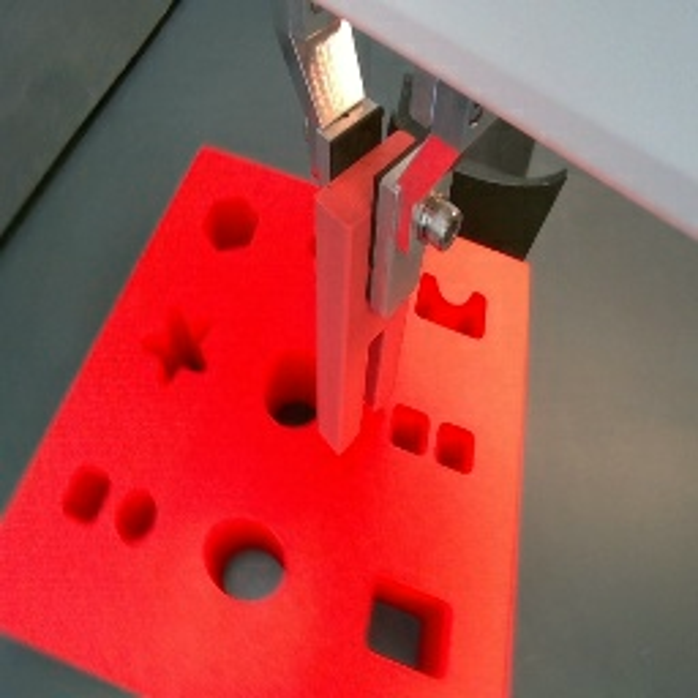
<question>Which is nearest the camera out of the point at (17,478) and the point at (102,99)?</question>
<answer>Looks like the point at (17,478).</answer>
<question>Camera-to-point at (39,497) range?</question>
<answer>Roughly 19.4 centimeters.</answer>
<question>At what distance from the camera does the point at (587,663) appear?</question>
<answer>Its depth is about 23.3 centimeters.</answer>
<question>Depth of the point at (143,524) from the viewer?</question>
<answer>Estimated at 21.1 centimeters.</answer>
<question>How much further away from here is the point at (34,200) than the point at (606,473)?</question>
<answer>Roughly 4.6 centimeters.</answer>
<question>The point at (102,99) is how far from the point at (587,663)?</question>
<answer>Straight line: 48.0 centimeters.</answer>
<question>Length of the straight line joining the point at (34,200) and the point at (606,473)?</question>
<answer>The distance is about 43.7 centimeters.</answer>
